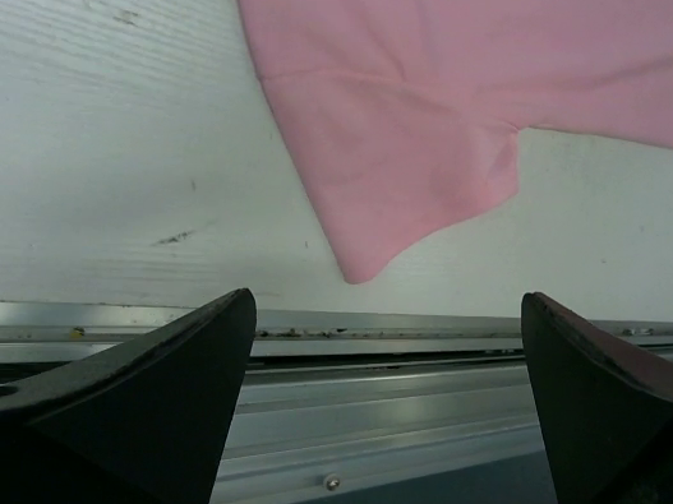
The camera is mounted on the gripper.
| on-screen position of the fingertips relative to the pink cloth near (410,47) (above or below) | below |
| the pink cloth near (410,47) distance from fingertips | 8 in |
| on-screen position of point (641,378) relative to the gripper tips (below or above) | below |
